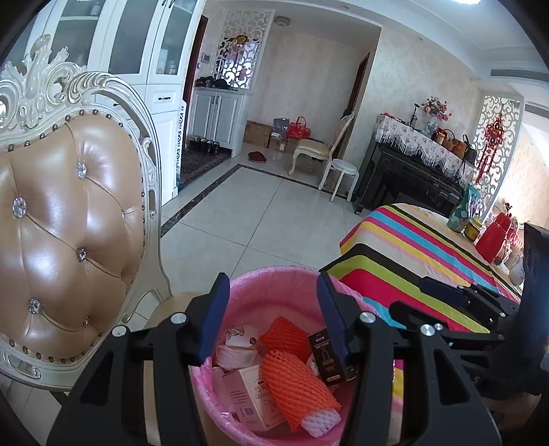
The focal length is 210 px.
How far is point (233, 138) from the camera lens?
2.799 metres

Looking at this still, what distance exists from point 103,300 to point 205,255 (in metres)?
1.078

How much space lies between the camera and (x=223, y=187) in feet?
7.072

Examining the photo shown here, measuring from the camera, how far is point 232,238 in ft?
5.041

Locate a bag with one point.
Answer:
[463, 209]

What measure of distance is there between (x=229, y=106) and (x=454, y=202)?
3.349 m

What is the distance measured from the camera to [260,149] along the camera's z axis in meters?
3.597

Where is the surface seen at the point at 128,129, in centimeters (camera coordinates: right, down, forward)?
(-28.5, -19.0, 31.2)

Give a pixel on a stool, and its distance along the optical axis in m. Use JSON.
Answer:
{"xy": [340, 172], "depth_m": 2.373}

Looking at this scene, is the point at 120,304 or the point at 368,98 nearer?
the point at 120,304

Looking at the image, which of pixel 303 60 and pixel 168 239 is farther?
pixel 303 60

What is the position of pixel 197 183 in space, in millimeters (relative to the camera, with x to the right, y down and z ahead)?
(-801, -443, 2088)

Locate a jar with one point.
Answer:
(475, 228)

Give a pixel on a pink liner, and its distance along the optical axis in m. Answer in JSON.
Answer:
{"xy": [275, 285], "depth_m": 0.288}

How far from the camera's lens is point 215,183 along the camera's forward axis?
2.194 m

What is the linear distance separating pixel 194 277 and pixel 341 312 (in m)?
1.224

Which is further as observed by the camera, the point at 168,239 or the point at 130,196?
the point at 168,239

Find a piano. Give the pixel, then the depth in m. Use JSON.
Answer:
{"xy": [412, 178], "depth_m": 2.120}

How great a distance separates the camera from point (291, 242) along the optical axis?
1662mm

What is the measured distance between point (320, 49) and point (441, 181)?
304.7cm

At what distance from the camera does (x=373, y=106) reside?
2126 millimetres

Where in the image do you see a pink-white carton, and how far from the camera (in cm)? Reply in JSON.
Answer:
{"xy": [250, 398], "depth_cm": 20.2}

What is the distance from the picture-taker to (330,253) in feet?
5.445
